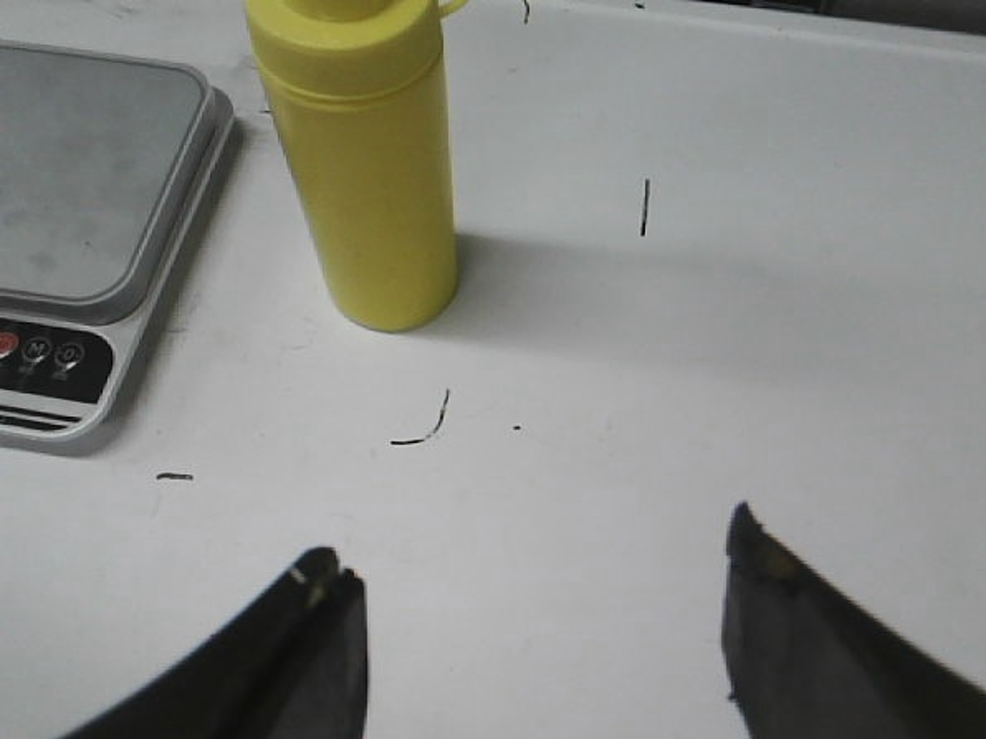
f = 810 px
To point right at the scale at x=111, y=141, I need to shift 20.0cm left and 3.9cm up.
Going by the hand-eye camera, the hand must shift toward the yellow squeeze bottle up.
Measured left/right from the fingertips, the yellow squeeze bottle sits 5.7cm left.
